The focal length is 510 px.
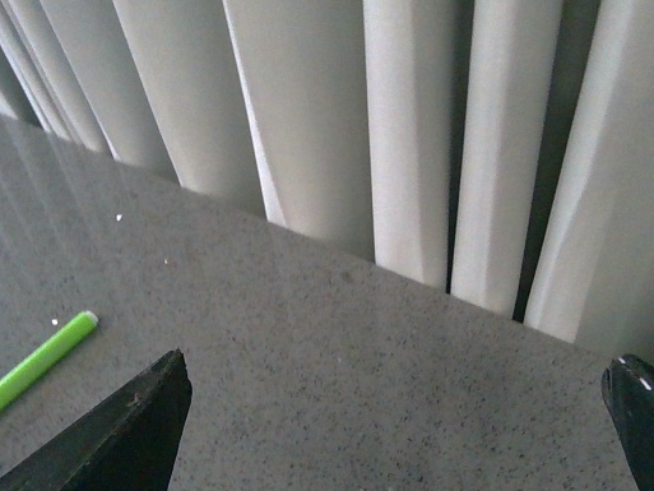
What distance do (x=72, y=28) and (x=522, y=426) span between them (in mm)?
529

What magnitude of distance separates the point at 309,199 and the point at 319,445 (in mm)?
219

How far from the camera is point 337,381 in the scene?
13.96 inches

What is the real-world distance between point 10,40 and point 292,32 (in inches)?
16.84

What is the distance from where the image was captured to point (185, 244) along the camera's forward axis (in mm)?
485

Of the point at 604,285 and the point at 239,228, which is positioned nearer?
the point at 604,285

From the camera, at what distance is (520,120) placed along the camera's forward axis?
0.934 ft

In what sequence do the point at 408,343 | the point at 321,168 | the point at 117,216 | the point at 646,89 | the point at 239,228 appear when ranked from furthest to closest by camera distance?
the point at 117,216 → the point at 239,228 → the point at 321,168 → the point at 408,343 → the point at 646,89

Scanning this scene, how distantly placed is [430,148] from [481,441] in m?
0.19

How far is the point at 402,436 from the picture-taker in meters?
0.32

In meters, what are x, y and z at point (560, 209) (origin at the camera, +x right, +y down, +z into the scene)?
(0.142, -0.022, 0.302)

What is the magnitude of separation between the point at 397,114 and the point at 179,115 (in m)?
0.25

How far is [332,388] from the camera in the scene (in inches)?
13.80

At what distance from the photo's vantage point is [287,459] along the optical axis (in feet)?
1.02

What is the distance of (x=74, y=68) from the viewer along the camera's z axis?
0.54m

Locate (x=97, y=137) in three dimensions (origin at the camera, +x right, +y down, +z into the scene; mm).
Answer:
(-280, -132, 631)

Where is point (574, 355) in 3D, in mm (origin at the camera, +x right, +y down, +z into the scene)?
(177, 78, 353)

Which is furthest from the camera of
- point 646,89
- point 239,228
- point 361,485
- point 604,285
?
point 239,228

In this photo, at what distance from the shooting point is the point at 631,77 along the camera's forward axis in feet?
0.76

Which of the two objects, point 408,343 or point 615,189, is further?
point 408,343

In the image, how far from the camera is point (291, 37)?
1.173 ft

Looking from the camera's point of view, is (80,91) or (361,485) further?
(80,91)

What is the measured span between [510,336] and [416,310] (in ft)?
0.25
